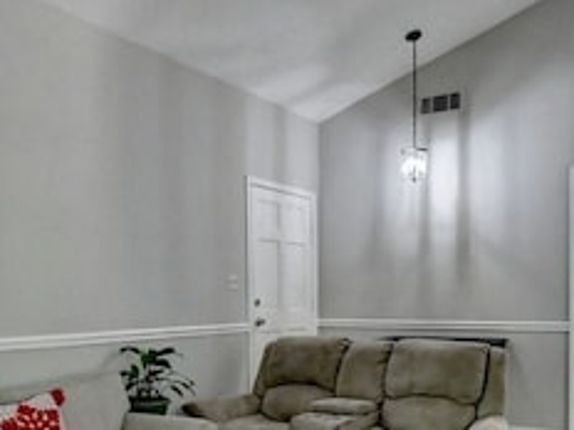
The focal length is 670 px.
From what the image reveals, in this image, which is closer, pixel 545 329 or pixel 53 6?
pixel 53 6

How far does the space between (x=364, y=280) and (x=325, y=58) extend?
190cm

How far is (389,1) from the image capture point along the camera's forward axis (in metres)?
4.73

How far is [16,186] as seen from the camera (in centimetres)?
349

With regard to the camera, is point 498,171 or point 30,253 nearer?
point 30,253

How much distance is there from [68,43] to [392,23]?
2.30m

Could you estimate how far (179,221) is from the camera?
454cm

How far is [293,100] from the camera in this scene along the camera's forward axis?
5.70 metres

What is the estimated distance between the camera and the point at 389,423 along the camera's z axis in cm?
392

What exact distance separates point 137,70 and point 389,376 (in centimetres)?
247

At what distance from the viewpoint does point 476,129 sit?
18.1ft

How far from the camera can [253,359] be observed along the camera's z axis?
5155 mm

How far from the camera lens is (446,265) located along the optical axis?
5513mm

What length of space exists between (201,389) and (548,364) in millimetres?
2607

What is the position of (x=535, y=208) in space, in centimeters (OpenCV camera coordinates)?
(188, -2, 519)

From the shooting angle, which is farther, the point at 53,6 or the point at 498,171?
the point at 498,171

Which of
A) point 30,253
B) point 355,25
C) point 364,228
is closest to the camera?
point 30,253

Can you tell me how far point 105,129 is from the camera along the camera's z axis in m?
4.06

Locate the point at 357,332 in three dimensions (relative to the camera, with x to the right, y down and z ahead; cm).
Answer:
(62, 106, 585)

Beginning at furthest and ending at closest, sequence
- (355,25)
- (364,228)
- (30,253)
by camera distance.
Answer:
(364,228) → (355,25) → (30,253)

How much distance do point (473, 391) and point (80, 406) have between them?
2188 millimetres

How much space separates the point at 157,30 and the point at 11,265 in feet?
5.64

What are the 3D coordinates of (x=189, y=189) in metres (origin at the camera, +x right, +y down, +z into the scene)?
(-0.67, -0.15, 4.64)
